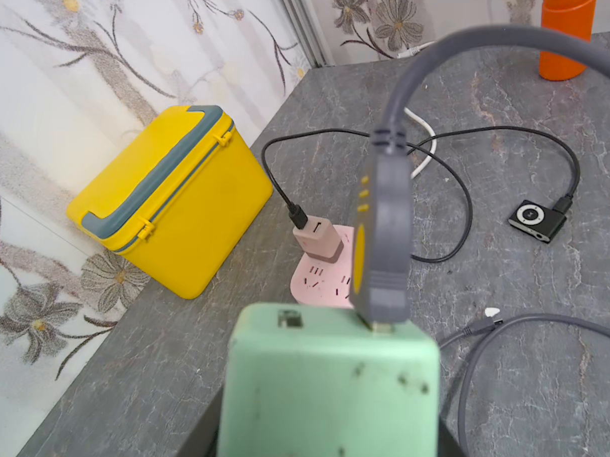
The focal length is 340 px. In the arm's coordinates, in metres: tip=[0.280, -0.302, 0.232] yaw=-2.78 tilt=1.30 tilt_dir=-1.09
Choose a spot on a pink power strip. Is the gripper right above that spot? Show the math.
Pink power strip: at (321, 281)
Where the gripper would land: (317, 393)
Error right in the image ≈ -0.076 m
Error up in the image ≈ 0.172 m
Image right, in the arm's axes = (cos(yaw), sin(yaw)) = (cos(-2.78), sin(-2.78)) = (-0.935, -0.354)
Image up, in the arm's axes = (-sin(yaw), cos(yaw)) = (0.354, -0.935)
Move = error right × image right + error up × image up = -0.076 × (-0.935, -0.354) + 0.172 × (0.354, -0.935) = (0.132, -0.134) m
Target = tip + move = (0.280, -0.302) + (0.132, -0.134) = (0.412, -0.436) m
Distance to move = √(0.132² + (-0.134)²) = 0.188 m
Lined up (within 0.02 m)? 0.188 ≥ 0.02, so no
